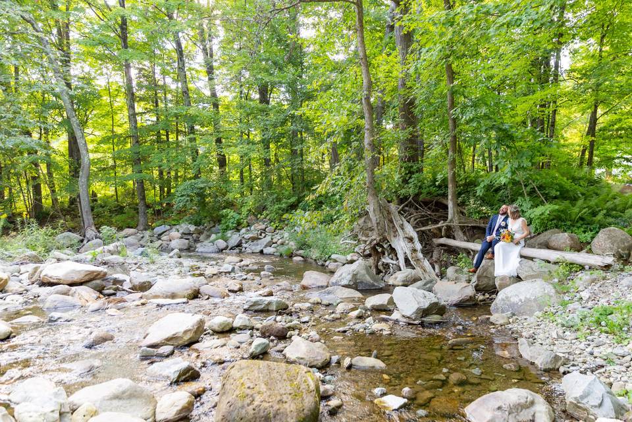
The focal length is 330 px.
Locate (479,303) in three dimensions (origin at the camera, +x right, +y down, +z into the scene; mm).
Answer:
(3097, 1751, 6203)

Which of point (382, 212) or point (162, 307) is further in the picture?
point (382, 212)

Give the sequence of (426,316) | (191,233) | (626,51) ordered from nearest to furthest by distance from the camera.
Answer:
(426,316) < (626,51) < (191,233)

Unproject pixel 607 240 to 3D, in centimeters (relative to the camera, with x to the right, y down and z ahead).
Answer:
(526, 53, 592)

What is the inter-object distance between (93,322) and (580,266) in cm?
827

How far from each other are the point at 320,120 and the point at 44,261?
8722mm

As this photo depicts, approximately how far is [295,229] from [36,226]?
9523mm

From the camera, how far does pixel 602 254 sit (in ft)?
19.1

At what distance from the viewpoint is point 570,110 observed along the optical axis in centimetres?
1173

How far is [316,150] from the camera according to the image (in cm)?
817

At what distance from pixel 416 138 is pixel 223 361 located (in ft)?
27.7

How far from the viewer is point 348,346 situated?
4387 mm

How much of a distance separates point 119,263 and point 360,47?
8.58 m

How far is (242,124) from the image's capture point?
16281mm

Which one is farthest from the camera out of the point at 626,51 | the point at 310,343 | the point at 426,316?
the point at 626,51

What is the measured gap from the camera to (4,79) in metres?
11.0

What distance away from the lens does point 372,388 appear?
132 inches

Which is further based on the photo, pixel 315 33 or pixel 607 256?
pixel 315 33

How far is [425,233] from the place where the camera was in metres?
9.34

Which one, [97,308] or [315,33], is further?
[315,33]

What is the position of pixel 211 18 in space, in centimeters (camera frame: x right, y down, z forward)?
(-206, -379, 646)

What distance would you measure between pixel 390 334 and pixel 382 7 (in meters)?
13.8

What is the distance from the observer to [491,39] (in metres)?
6.75
